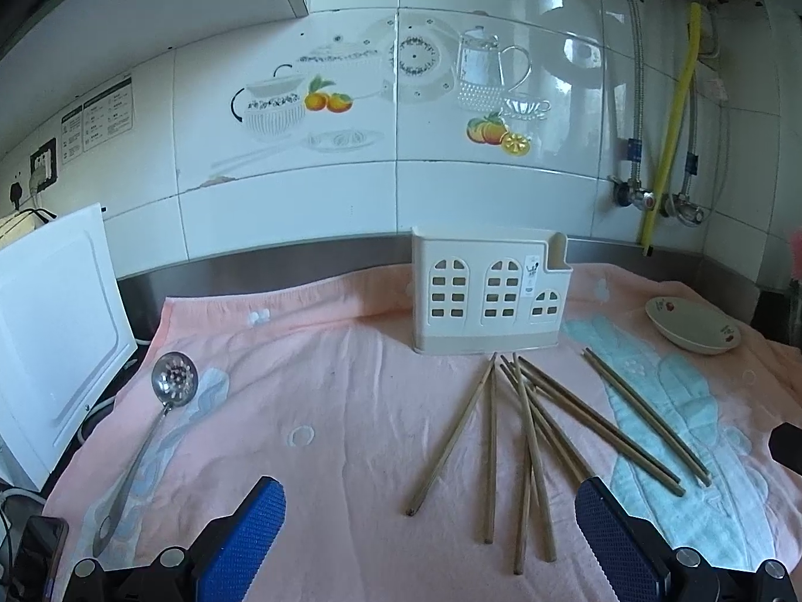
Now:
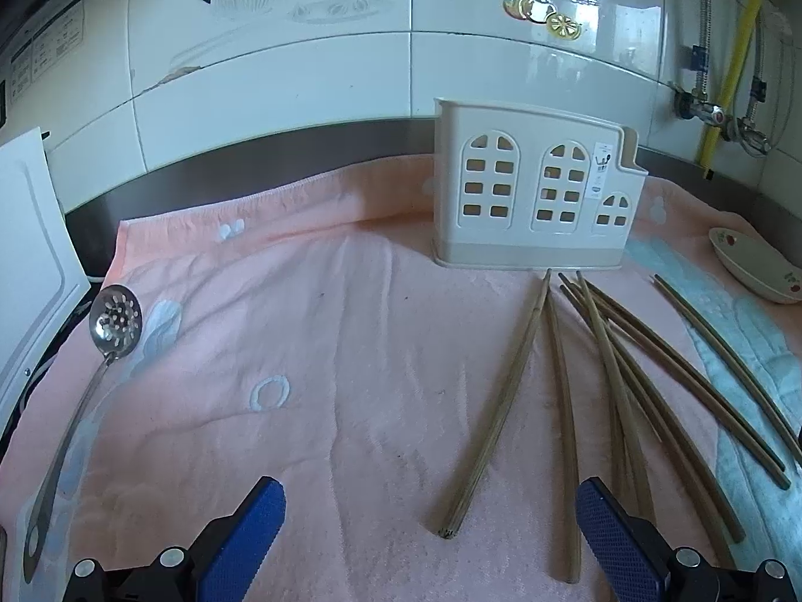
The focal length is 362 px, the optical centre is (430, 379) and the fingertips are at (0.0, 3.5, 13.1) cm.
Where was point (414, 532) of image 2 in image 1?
[391, 514]
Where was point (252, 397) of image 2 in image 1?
[288, 438]
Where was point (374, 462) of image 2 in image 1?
[369, 475]
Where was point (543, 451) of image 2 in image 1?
[474, 471]
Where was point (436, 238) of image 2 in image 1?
[414, 332]
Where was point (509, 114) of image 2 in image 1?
[460, 243]
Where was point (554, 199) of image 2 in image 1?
[497, 301]
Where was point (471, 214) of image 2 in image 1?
[437, 316]
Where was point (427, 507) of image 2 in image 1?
[399, 500]
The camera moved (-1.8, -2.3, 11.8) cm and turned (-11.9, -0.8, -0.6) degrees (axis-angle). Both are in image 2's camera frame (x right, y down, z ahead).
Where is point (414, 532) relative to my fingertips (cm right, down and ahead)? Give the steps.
Match in image 1: (391, 514)
Lens distortion: small
Corrected for the turn = (391, 514) rotated by (11.9, 0.8, 0.6) degrees = (397, 433)
Disparity in y = 433 - 532 = -99 px
Pixels from centre = 433 - 379 = 54 px
Depth = (focal length × move down - pixels from centre × move ahead) / disparity = (362 × (-2.3) - 54 × 11.8) / (-99) = (-832.6 - 637.2) / (-99) = -1469.8 / (-99) = 14.8 cm
Right of the camera ≈ -0.7 cm
Down from the camera ≈ 6.7 cm
Offset = (right, down, depth) - fingertips = (-0.7, 6.7, 14.8) - (0.0, 3.5, 13.1) = (-0.7, 3.2, 1.7) cm
Between the fingers? no
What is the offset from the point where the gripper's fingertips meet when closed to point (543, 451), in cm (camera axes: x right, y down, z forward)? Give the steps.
Match in image 1: (474, 471)
Lens distortion: small
Corrected for the turn = (474, 471) rotated by (11.9, 0.8, 0.6) degrees = (477, 394)
Disparity in x = 477 - 543 = -66 px
Pixels from centre = 477 - 430 = 47 px
Depth = (focal length × move right - pixels from centre × move ahead) / disparity = (362 × (-1.8) - 47 × 11.8) / (-66) = (-651.6 - 554.6) / (-66) = -1206.2 / (-66) = 18.3 cm
Right of the camera ≈ 6.0 cm
Down from the camera ≈ 3.9 cm
Offset = (right, down, depth) - fingertips = (6.0, 3.9, 18.3) - (0.0, 3.5, 13.1) = (6.0, 0.4, 5.2) cm
Between the fingers? no
